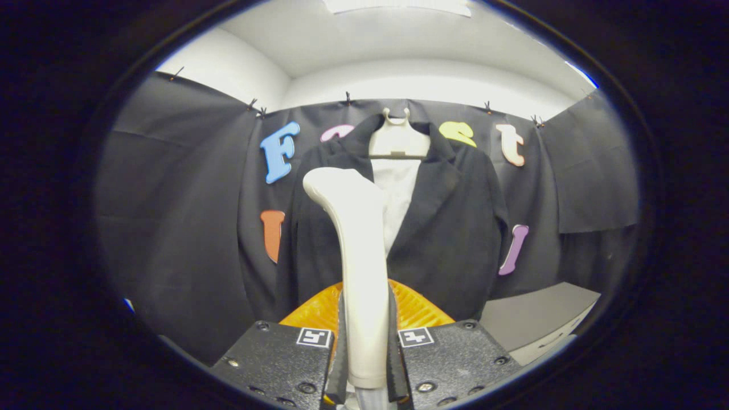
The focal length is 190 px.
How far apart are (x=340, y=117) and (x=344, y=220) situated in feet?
3.076

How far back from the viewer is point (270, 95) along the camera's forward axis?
1.130 metres

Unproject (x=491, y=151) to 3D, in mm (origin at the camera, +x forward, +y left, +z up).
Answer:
(707, -581, 333)

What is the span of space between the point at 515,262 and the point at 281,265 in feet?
3.309

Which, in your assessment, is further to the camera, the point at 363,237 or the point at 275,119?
the point at 275,119

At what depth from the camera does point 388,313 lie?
94 mm

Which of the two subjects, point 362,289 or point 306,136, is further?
point 306,136

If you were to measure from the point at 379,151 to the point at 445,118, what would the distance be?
676 mm

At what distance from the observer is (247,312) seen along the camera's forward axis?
0.687m

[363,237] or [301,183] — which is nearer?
[363,237]

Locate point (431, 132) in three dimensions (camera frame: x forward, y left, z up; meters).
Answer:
(0.318, -0.122, 0.177)

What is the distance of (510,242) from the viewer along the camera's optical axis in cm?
68.8

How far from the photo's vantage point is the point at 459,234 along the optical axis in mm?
278

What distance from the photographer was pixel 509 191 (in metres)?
0.688

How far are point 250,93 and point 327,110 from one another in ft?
2.697

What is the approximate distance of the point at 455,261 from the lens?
10.58 inches

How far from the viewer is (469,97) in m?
0.753

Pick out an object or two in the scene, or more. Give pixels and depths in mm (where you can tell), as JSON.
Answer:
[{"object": "dark jacket", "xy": [450, 240], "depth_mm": 277}, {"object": "white shirt", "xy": [398, 193], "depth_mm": 307}, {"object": "pale hanger", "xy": [398, 143]}, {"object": "garment steamer", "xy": [358, 245], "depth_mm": 120}]
